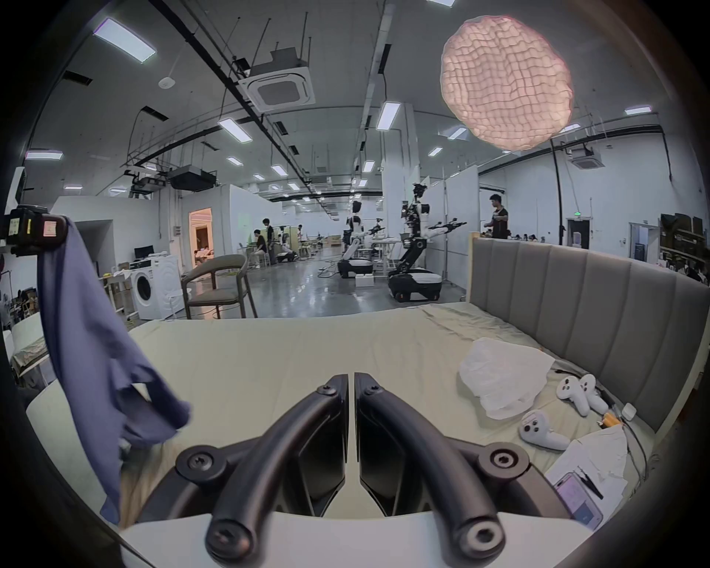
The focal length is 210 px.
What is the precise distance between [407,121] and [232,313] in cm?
676.0

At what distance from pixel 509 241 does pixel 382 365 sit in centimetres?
71.7

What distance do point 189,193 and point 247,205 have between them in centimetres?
246.8

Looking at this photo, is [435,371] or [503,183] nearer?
[435,371]

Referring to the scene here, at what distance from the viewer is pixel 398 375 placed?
0.54 meters

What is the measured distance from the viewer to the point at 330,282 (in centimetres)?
399.5

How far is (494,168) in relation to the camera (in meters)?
6.15

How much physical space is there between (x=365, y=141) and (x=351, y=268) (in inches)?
192.87

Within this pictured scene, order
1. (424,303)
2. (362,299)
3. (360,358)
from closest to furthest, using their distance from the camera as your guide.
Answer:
(360,358) < (424,303) < (362,299)

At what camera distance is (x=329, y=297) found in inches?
120.38

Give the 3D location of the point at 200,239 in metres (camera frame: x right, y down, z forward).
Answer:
(-5.730, -1.673, 6.310)

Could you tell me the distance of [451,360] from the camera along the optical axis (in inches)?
22.52

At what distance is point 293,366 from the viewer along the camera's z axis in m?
0.59

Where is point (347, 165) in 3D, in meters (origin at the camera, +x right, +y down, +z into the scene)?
(-0.330, -4.714, 7.443)

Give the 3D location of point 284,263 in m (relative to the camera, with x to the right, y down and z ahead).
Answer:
(-2.442, -0.746, 6.999)

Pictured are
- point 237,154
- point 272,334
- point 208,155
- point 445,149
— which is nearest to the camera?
point 272,334

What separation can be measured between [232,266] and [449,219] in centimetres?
312.0

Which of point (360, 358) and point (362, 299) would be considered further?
point (362, 299)

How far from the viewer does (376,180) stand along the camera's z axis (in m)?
7.33

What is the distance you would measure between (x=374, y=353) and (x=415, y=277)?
2039mm

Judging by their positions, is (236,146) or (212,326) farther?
(236,146)

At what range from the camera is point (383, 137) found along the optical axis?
5.30 m

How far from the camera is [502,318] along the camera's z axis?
766 mm
